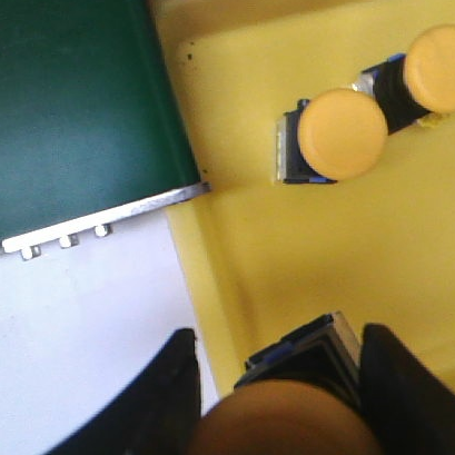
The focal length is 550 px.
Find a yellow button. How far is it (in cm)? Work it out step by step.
Pixel: (343, 122)
Edges: (342, 89), (342, 179)
Apparent size = 179 − 89 = 90 px
True size ≈ 3.7 cm
Distance from the camera = focal length × true size / apparent size = 550 × 3.7 / 90 = 22.6 cm
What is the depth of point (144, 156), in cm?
21.8
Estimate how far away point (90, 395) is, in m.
0.281
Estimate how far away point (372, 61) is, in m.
0.308
